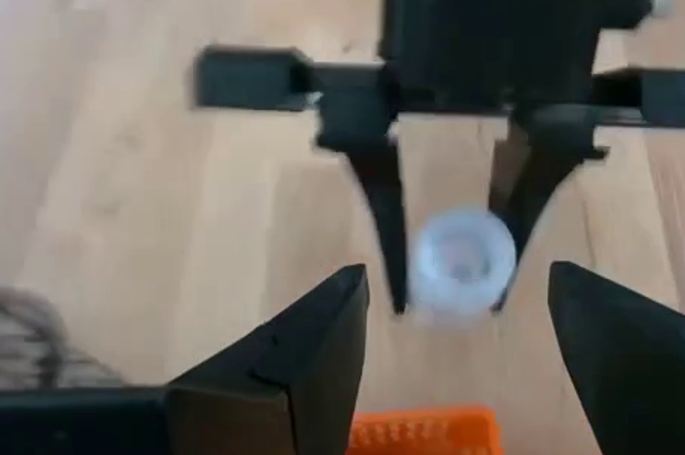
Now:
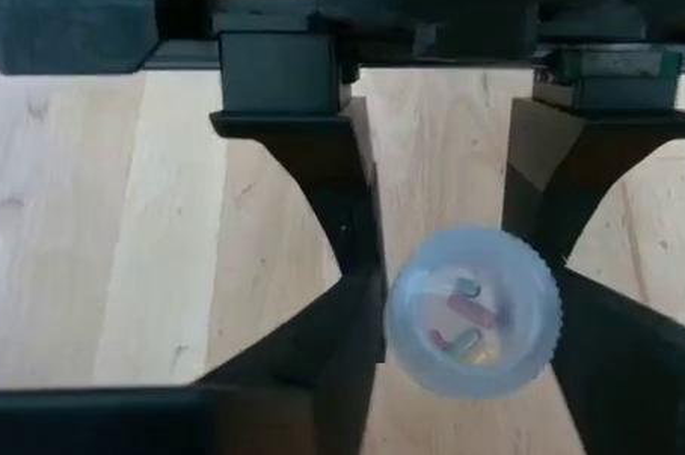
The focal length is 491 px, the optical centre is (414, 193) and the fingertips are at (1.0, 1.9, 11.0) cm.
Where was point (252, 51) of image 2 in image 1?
[342, 100]
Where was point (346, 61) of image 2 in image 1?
[392, 109]
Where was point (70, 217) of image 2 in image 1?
[153, 221]
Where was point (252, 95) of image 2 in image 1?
[340, 125]
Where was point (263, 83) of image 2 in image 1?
[346, 118]
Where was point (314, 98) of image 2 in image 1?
[375, 129]
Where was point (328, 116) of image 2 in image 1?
[382, 140]
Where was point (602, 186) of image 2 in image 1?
[545, 187]
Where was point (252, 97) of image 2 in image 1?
[339, 126]
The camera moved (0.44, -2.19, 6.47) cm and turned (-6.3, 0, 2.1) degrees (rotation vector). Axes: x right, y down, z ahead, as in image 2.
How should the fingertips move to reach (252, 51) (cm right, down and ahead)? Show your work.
Match in image 1: (342, 100)
Lens distortion: small
With the camera's turn undone = (342, 100) rotated by (6.3, 0, -2.1) degrees = (336, 45)
Disparity in x = 336 - 252 = 84 px
Pixels from centre = 336 - 414 = -78 px
Depth = (focal length * move right - pixels from centre * move ahead) / disparity = (491 * 0.44 - (-78) * 6.47) / 84 = (216.04 - (-504.66)) / 84 = 720.7 / 84 = 8.6 cm
Right of the camera = (x - centre x) * depth / focal length = (252 - 414) * 8.6 / 491 = -2.8 cm
Down from the camera = (y - centre y) * depth / focal length = (51 - 193) * 8.6 / 491 = -2.5 cm
Offset = (right, down, depth) - fingertips = (-2.8, -2.5, 8.6) - (1.0, 1.9, 11.0) = (-3.8, -4.4, -2.4) cm
If I closed now, would that point be between the fingertips? no
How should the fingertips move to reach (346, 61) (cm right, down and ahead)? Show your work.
Match in image 1: (392, 109)
Lens distortion: small
With the camera's turn undone = (392, 109) rotated by (6.3, 0, -2.1) degrees = (387, 53)
Disparity in x = 387 - 346 = 41 px
Pixels from centre = 387 - 414 = -27 px
Depth = (focal length * move right - pixels from centre * move ahead) / disparity = (491 * 0.44 - (-27) * 6.47) / 41 = (216.04 - (-174.69)) / 41 = 390.73 / 41 = 9.5 cm
Right of the camera = (x - centre x) * depth / focal length = (346 - 414) * 9.5 / 491 = -1.3 cm
Down from the camera = (y - centre y) * depth / focal length = (61 - 193) * 9.5 / 491 = -2.6 cm
Offset = (right, down, depth) - fingertips = (-1.3, -2.6, 9.5) - (1.0, 1.9, 11.0) = (-2.3, -4.5, -1.5) cm
If I closed now, would that point be between the fingertips? no
